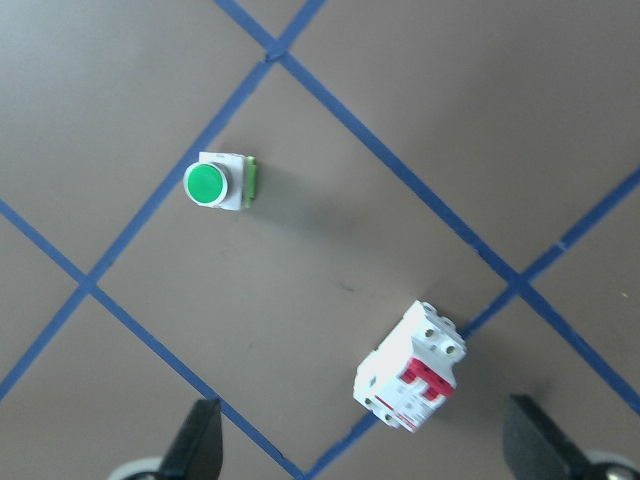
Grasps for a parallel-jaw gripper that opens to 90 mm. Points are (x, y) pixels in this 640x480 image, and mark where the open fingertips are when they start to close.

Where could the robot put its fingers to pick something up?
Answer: [[226, 139], [226, 221]]

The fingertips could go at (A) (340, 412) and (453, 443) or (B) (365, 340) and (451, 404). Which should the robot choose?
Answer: B

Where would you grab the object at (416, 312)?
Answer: [[351, 356], [470, 382]]

